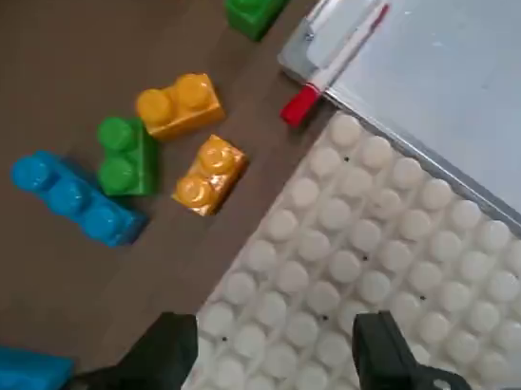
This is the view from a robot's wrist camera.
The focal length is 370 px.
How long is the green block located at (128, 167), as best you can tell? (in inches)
About 2.3 in

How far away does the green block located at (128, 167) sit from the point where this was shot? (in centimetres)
About 28.3 cm

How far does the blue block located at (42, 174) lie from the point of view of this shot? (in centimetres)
About 27.8 cm

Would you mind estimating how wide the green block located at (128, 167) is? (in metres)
About 0.041 m

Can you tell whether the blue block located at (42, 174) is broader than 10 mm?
Yes

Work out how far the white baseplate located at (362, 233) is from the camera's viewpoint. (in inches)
About 12.1 in

